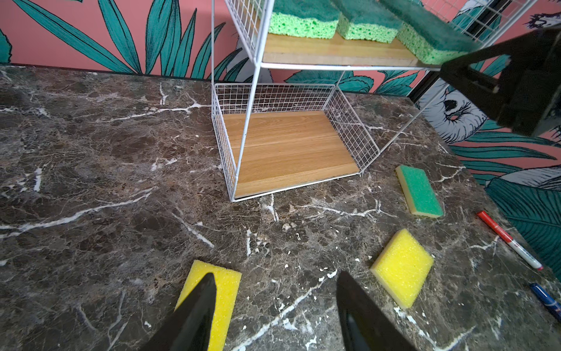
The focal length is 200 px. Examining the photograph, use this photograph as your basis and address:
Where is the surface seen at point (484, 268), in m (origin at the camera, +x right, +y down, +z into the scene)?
(0.436, 0.194, 0.411)

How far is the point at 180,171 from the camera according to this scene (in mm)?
355

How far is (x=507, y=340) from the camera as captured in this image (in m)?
0.34

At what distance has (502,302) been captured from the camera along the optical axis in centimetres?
38.0

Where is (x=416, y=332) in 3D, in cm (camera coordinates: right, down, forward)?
(22.6, 24.2, 31.3)

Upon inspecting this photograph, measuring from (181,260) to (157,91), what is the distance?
0.35 meters

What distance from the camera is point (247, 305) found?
0.903 ft

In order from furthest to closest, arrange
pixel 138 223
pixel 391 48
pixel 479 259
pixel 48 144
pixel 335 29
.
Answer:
pixel 479 259, pixel 48 144, pixel 138 223, pixel 391 48, pixel 335 29

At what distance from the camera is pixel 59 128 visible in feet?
1.11

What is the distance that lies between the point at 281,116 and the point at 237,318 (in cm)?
38.2

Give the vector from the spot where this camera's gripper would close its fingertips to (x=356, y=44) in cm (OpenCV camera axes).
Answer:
(8.7, -17.4, 11.3)

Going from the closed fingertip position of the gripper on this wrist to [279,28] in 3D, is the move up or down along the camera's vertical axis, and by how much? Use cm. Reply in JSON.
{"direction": "up", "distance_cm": 16.6}

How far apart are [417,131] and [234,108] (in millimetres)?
579

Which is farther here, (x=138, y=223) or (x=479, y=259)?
(x=479, y=259)

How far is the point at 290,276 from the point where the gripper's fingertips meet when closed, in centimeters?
24.0

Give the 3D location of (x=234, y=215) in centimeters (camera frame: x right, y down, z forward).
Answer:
(-6.9, 7.4, 33.7)

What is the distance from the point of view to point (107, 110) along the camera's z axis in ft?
1.25

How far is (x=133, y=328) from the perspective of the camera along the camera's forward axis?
0.770 ft

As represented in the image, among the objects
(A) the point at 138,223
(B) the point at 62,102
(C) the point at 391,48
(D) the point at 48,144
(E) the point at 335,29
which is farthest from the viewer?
(B) the point at 62,102

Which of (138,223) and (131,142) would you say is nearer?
(138,223)

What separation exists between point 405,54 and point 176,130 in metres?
0.39

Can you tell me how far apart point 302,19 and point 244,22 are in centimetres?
5.2

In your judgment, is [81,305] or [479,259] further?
[479,259]

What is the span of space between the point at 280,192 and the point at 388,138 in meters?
0.39

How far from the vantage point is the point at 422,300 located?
343mm

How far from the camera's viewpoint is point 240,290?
0.28 m

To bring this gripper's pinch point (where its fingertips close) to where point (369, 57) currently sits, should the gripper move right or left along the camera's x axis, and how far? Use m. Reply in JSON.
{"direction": "right", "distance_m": 0.097}
